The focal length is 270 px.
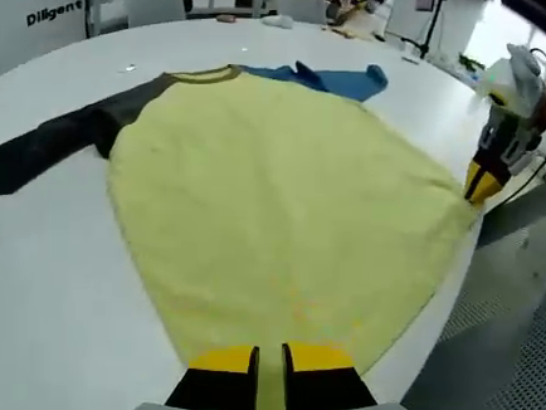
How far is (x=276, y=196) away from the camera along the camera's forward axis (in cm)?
21.4

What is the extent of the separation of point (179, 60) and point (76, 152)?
0.315 meters

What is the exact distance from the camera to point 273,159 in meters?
0.248

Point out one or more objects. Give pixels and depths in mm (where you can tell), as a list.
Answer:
- garment (283,200): 213 mm
- dark sleeve (30,151)
- white worktop (18,288)

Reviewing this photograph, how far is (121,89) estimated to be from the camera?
332 millimetres

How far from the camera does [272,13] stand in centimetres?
129.0

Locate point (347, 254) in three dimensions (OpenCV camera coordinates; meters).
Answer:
(0.055, 0.036, 0.187)

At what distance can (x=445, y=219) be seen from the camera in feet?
0.786

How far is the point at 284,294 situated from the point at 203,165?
0.433ft

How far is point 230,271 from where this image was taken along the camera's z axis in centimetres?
16.1

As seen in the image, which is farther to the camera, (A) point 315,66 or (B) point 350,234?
(A) point 315,66

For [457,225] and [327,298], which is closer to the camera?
[327,298]

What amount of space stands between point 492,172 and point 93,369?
1.342ft

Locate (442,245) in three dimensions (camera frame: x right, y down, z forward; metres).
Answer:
(0.159, 0.036, 0.213)

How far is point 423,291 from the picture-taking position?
0.175 meters

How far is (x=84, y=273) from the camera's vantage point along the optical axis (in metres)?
0.140

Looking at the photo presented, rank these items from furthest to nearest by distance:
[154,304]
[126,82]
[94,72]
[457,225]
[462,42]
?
[462,42] → [94,72] → [126,82] → [457,225] → [154,304]

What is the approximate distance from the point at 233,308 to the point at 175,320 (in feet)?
0.113
